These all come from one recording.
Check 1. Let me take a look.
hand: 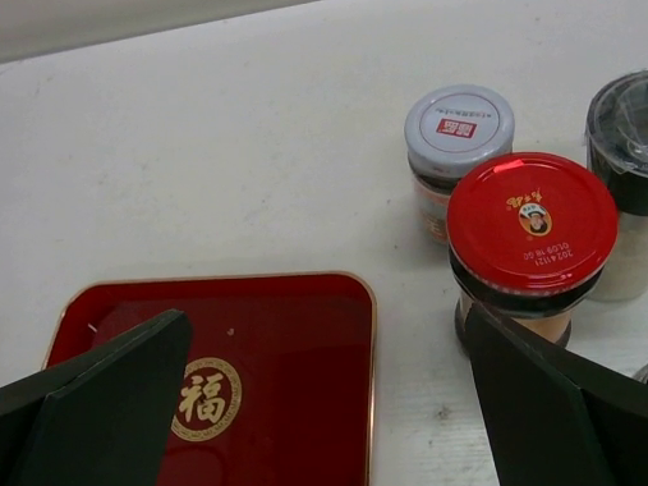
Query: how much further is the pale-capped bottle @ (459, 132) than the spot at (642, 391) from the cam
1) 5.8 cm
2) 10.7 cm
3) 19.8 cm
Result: 3
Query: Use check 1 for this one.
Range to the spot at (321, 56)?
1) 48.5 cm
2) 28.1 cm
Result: 1
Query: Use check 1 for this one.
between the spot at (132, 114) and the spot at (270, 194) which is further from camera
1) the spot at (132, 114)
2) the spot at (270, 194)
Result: 1
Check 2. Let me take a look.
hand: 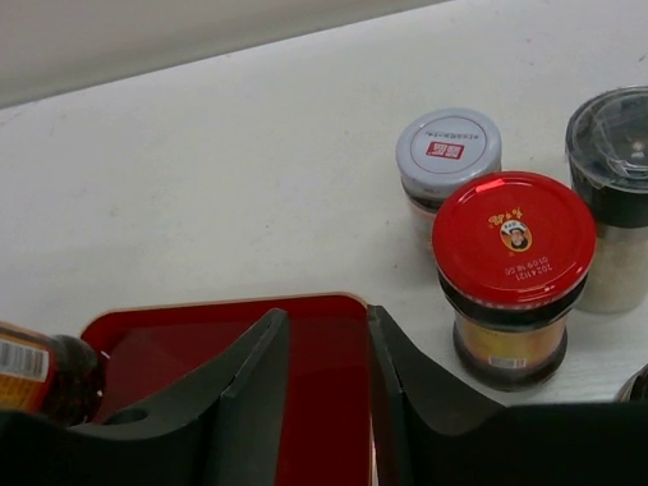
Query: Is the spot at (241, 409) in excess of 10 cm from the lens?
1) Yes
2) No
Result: 2
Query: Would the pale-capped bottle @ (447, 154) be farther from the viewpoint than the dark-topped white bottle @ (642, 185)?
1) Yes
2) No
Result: 1
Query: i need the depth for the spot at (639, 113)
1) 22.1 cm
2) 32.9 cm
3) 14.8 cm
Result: 1
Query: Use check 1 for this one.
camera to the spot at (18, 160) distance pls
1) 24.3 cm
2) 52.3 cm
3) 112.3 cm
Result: 2
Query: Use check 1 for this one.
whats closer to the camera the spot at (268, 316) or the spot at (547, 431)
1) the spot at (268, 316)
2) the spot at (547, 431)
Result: 2
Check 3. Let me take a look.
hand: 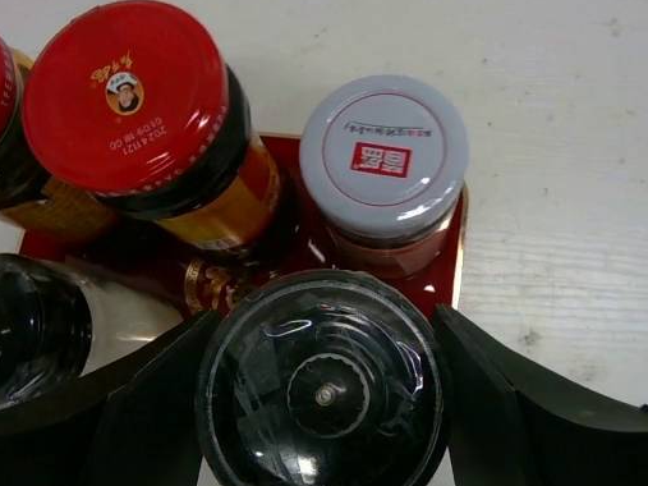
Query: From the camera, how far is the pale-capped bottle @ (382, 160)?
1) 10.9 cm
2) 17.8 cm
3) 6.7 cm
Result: 2
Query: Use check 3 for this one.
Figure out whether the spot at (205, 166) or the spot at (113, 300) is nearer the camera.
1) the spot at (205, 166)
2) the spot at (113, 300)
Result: 1
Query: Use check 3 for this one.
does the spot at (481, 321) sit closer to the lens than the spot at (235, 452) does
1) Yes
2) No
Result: 2
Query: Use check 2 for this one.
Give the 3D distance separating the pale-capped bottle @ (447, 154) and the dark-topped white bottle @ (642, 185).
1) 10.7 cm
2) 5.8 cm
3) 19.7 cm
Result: 1
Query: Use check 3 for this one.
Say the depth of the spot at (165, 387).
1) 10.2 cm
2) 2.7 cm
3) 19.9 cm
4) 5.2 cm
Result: 1
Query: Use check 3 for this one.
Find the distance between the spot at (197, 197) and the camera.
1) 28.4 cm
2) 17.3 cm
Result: 2
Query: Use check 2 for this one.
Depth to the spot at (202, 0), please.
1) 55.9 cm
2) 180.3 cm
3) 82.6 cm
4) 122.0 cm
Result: 1
